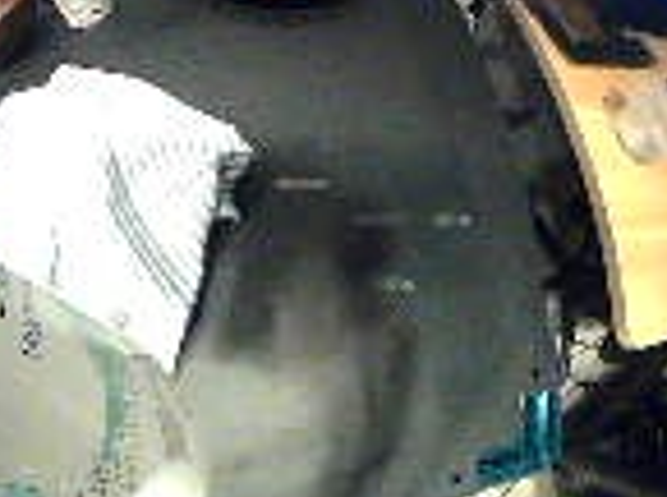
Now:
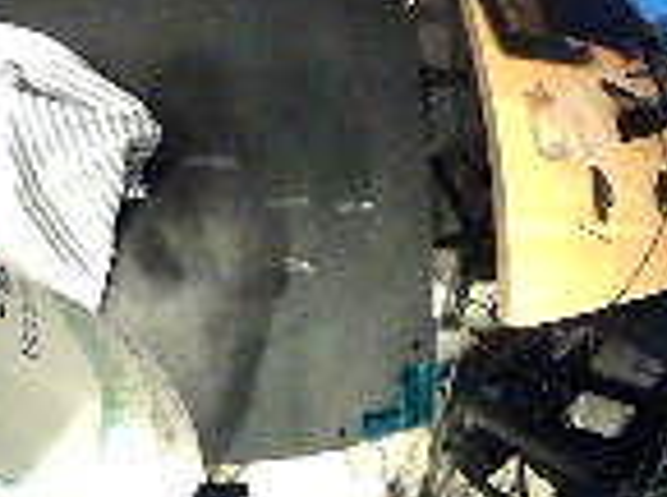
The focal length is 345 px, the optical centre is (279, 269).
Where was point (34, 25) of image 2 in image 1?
[121, 69]
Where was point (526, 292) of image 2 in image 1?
[642, 305]
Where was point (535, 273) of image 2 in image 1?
[648, 284]
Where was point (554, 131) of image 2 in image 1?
[635, 130]
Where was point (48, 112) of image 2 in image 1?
[137, 141]
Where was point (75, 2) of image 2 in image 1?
[160, 51]
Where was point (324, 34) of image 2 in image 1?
[396, 63]
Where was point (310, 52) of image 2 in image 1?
[386, 80]
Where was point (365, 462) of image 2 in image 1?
out of view
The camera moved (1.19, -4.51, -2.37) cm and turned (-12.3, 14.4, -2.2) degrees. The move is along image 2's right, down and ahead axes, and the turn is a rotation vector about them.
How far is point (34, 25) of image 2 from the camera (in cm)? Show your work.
In image 1: (121, 69)
Lens distortion: too large to triangulate
Depth by eye: about 28.4 cm
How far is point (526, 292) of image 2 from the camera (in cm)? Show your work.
In image 1: (642, 305)
Lens distortion: too large to triangulate
Depth by eye: about 43.7 cm
